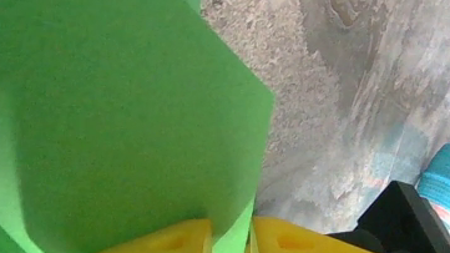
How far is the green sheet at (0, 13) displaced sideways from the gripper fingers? Left by 0.029 m.
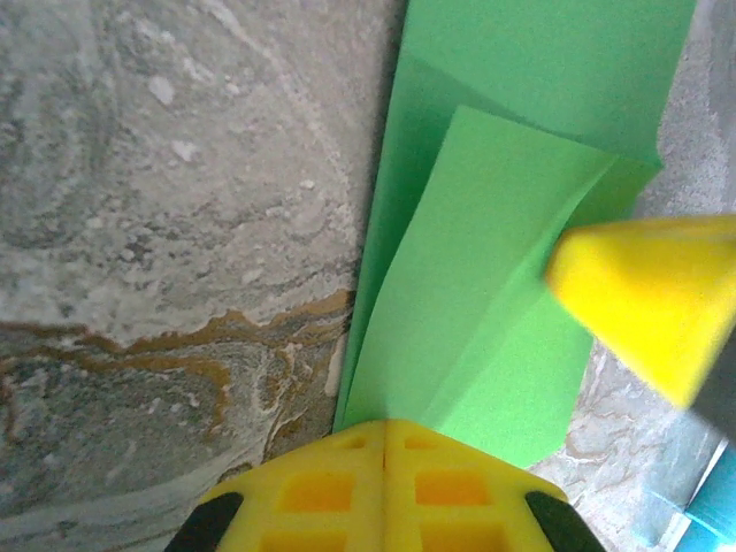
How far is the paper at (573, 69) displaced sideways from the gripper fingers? Right by 0.040 m.
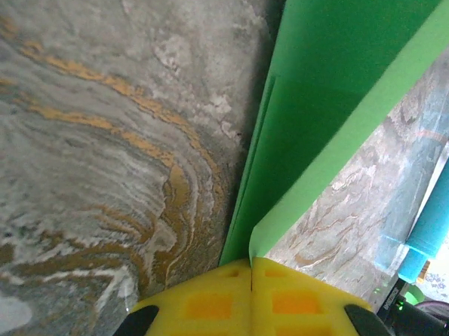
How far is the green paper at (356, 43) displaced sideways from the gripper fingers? Right by 0.022 m.
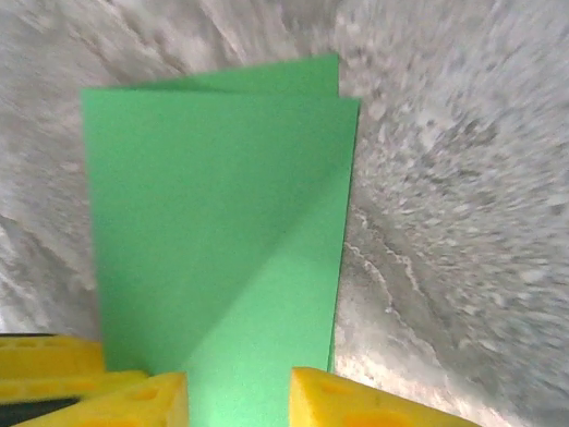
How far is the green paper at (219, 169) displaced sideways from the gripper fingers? Left by 0.005 m.
